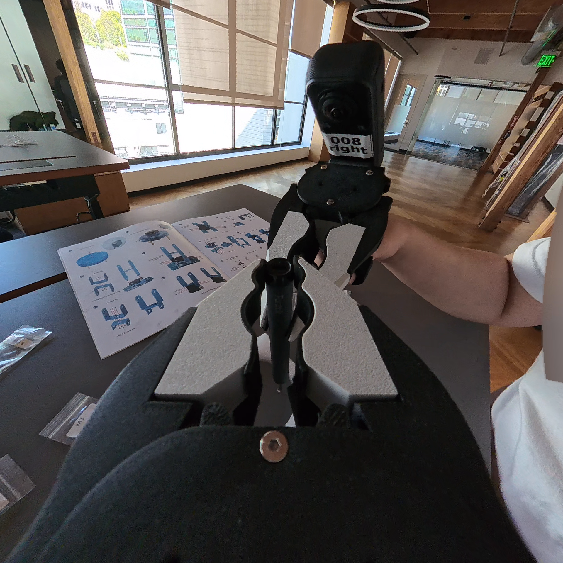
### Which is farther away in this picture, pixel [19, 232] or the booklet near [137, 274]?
Pixel [19, 232] is deeper.

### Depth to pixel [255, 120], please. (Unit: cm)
Maybe 460.3 cm.

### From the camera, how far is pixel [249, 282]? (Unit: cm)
11.0 cm, roughly.

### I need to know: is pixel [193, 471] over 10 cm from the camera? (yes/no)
no

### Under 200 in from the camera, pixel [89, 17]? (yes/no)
yes

